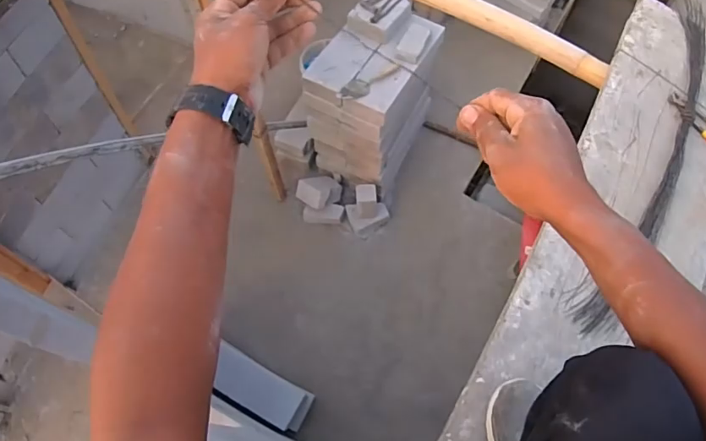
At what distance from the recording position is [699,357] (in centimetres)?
29.7

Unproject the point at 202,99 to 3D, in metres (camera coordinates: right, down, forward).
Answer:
(-0.111, -0.090, 0.367)

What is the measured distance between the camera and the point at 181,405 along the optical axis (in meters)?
0.310

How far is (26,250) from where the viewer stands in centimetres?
217.4

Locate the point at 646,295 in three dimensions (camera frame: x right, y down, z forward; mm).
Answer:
(210, 51, 329)

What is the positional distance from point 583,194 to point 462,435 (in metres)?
0.453

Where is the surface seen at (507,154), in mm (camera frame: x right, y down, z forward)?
(118, -52, 388)

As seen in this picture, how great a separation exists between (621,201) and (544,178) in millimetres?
551

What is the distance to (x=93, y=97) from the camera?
2.102 metres

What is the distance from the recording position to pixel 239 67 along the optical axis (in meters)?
0.373

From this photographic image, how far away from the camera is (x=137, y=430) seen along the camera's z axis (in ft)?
0.954

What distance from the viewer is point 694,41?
955 millimetres

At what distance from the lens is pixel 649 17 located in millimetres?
978

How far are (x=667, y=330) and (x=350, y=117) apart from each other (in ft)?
6.265

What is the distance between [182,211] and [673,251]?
787 mm

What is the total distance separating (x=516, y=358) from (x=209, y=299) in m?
0.514

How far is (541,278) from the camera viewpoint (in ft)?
2.515
